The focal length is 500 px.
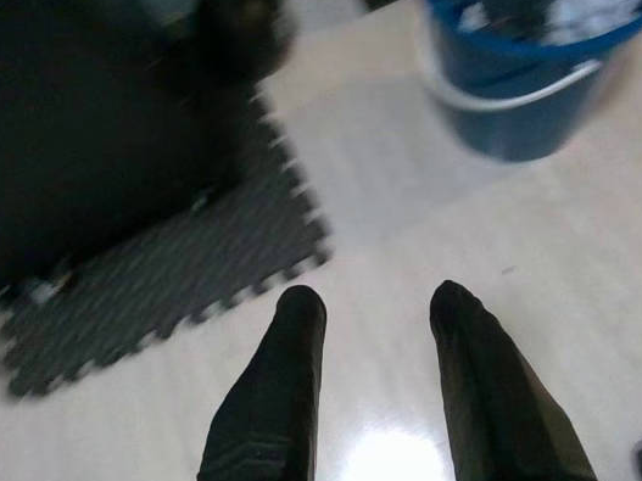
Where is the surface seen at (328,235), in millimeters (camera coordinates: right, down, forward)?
(13, -8, 807)

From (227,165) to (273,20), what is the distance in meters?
0.284

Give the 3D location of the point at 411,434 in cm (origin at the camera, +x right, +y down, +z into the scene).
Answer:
(12.3, 26.3, 67.8)

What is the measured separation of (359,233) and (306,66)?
0.359 m

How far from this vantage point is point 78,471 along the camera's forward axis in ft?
2.569

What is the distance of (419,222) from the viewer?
2.562 ft

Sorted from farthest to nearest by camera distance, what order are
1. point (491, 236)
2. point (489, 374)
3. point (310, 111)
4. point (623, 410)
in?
point (310, 111)
point (491, 236)
point (623, 410)
point (489, 374)

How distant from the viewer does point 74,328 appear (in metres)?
0.857

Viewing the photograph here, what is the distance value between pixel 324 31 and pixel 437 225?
1.511 ft

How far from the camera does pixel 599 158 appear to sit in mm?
743

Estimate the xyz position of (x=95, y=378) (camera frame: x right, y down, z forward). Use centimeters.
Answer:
(-36.7, 22.5, 83.4)

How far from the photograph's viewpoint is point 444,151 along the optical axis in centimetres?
81.8

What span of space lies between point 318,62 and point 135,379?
0.641 m

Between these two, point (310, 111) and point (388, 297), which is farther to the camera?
point (310, 111)

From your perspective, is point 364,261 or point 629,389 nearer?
point 629,389

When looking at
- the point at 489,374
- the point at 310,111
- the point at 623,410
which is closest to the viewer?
the point at 489,374

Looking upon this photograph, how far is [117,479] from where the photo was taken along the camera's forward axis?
766 millimetres

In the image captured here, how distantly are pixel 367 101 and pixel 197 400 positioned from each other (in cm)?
57.3

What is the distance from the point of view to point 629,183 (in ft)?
2.358

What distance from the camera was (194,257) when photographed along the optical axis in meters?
0.843

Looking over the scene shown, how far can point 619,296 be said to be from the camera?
0.669 meters

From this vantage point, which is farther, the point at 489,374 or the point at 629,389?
the point at 629,389

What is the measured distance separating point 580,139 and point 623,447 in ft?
1.460
